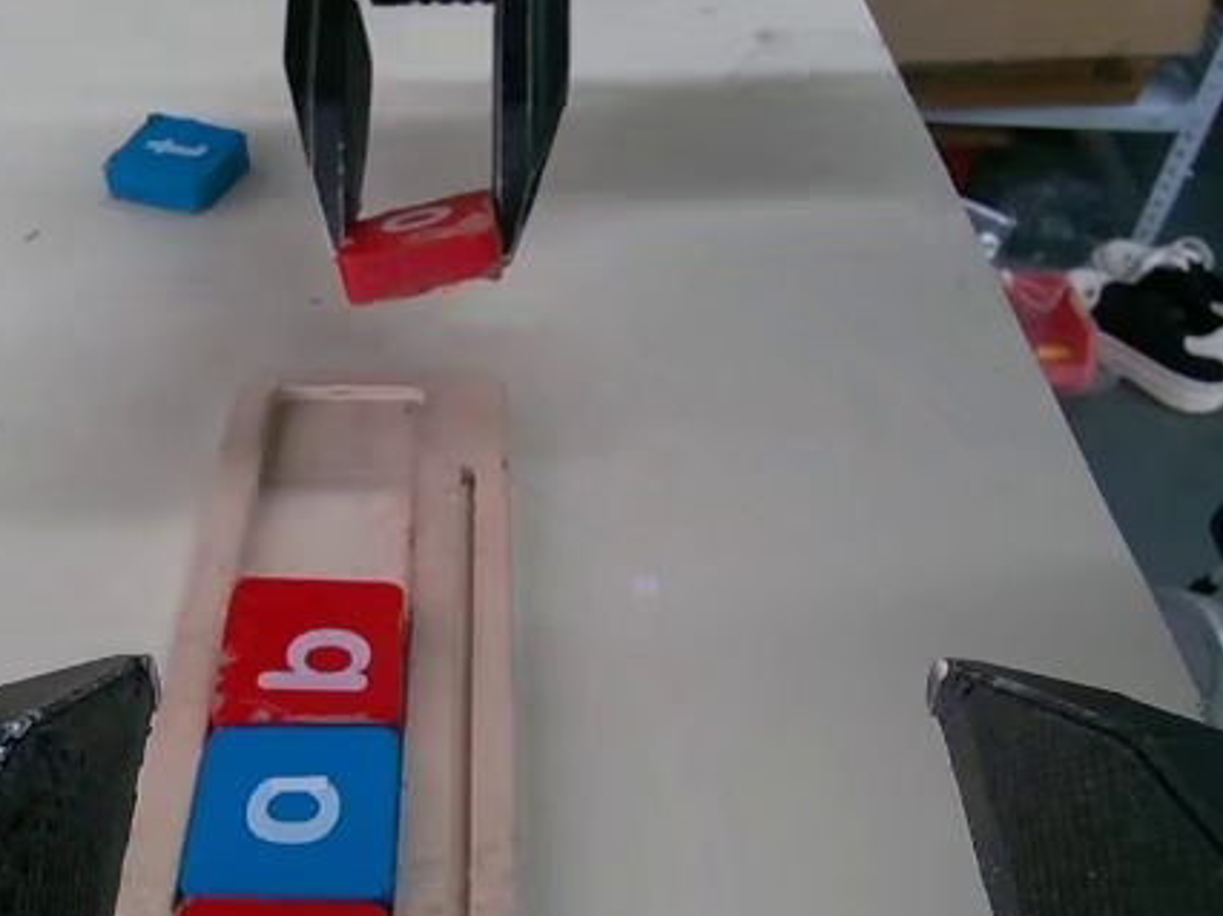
Tell me if the blue tile located at (176, 162) would slide into a 57 mm opening without touching the sides.
Answer:
yep
